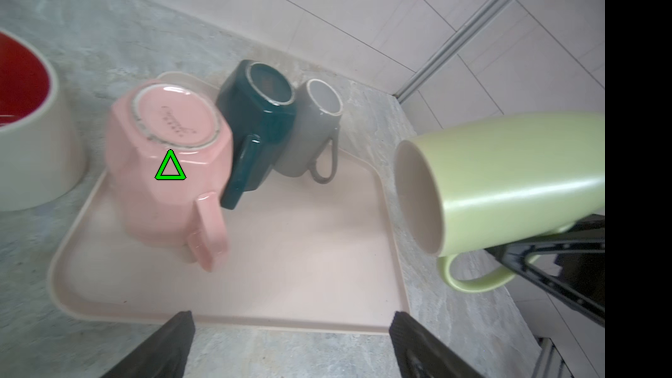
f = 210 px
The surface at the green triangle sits 99 mm from the gripper's fingertips.
